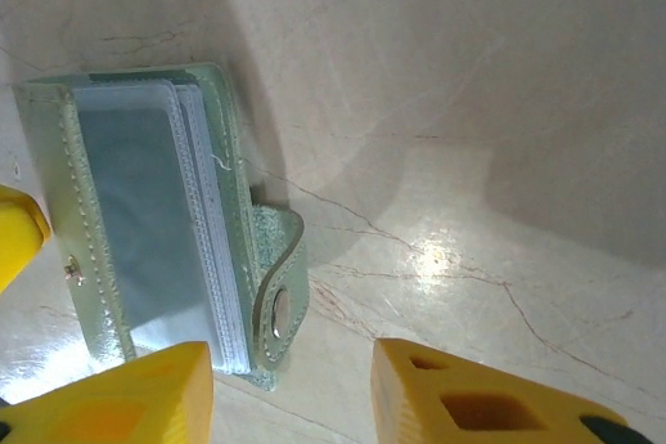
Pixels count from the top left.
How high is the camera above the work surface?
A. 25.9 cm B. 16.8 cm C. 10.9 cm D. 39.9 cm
C

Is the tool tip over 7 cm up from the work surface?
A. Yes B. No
B

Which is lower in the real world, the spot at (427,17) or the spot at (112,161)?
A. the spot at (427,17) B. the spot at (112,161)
A

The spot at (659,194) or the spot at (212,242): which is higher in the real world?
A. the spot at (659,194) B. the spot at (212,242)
B

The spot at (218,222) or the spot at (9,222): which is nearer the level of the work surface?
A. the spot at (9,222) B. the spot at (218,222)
B

